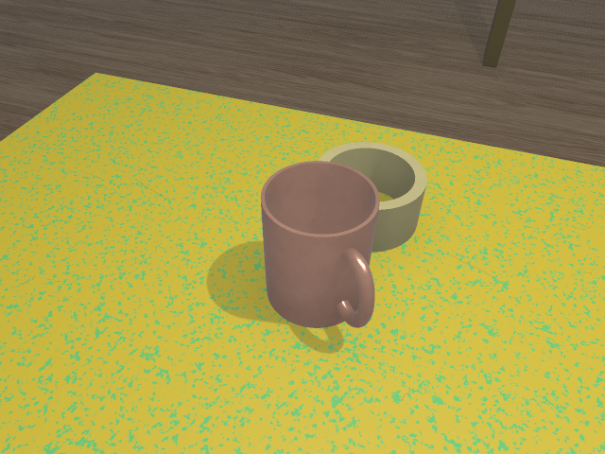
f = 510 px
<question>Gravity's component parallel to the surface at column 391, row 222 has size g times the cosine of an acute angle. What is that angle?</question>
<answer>0°</answer>
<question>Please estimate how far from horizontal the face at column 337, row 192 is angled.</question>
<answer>90°</answer>
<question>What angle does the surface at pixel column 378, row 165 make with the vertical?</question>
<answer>0°</answer>
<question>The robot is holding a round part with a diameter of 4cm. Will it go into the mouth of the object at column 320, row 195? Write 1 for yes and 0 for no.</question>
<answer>1</answer>
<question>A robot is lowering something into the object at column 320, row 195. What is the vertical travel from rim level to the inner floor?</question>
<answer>9cm</answer>
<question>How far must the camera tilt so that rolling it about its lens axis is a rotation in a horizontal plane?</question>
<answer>47°</answer>
